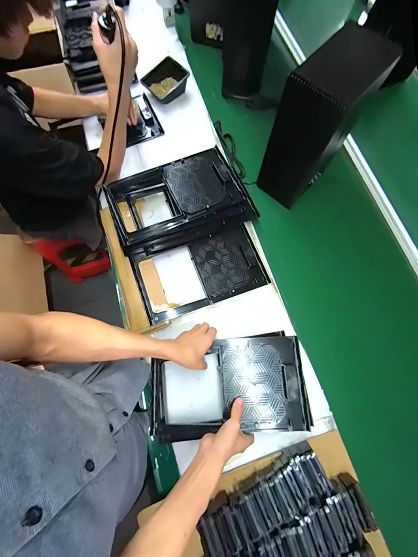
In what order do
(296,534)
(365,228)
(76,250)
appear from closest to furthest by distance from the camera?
(296,534)
(365,228)
(76,250)

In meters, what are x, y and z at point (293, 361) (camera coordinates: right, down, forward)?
(0.193, 0.189, 0.553)

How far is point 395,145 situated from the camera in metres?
0.966

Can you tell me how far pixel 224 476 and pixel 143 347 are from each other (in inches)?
14.84

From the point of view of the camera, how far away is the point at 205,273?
2.222ft

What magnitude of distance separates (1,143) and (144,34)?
897 millimetres

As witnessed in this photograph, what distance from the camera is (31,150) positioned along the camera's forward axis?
0.532m

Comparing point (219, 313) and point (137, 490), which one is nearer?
point (137, 490)

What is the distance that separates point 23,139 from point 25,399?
555mm

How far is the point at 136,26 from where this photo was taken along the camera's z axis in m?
0.998

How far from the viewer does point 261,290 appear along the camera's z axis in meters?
0.680

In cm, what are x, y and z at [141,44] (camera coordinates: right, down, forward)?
(-28.3, -97.9, 101.8)

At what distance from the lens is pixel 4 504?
173 millimetres

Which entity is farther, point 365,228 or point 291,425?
point 365,228

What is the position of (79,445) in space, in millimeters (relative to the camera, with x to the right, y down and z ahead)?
(-135, 175, 255)

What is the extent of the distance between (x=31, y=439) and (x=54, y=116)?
1.011m

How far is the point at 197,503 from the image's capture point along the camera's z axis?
382 mm

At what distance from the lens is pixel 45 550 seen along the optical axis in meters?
0.182

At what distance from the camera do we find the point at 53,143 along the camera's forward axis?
567 mm

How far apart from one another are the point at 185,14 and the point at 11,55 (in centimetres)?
95.4

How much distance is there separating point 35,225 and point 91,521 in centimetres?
97.1

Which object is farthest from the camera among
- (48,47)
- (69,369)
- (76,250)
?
(76,250)

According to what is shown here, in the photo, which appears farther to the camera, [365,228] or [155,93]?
[155,93]
